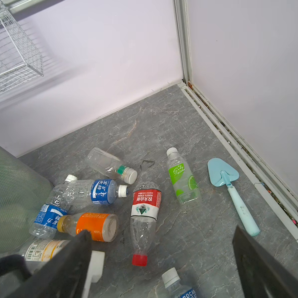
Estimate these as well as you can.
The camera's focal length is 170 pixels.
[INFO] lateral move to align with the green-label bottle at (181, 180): 0.05m right
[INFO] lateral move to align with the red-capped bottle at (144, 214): 0.04m left
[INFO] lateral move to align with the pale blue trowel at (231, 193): 0.17m right
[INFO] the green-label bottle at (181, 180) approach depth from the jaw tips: 0.26m
